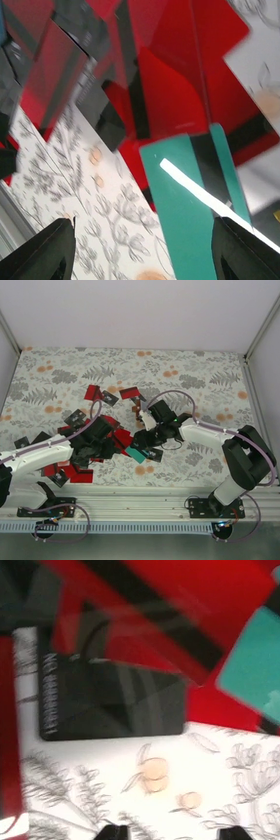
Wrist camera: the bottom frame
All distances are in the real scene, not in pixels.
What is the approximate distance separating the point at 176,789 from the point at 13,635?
81 millimetres

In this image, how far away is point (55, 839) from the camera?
0.152 m

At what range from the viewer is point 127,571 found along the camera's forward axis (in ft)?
0.470

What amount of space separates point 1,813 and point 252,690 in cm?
10.1

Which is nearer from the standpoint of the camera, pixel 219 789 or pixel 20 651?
pixel 20 651

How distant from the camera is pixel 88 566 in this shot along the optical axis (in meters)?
0.140

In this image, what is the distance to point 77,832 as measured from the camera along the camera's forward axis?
6.04 inches

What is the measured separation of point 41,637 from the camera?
0.140 m

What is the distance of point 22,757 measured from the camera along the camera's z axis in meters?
0.144

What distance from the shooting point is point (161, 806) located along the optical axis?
161mm

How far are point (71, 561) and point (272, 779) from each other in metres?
0.115

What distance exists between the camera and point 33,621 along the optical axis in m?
0.138

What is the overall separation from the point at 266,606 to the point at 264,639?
0.013m

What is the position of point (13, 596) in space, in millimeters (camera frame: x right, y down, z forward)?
(-40, -33, 135)

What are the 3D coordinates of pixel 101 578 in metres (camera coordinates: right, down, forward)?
(-0.012, -0.041, 0.141)

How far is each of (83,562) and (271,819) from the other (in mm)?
126

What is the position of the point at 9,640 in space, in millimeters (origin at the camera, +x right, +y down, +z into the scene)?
(-41, -19, 137)

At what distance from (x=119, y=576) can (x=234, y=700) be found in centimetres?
6.3

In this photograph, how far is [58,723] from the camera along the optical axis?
0.145 metres
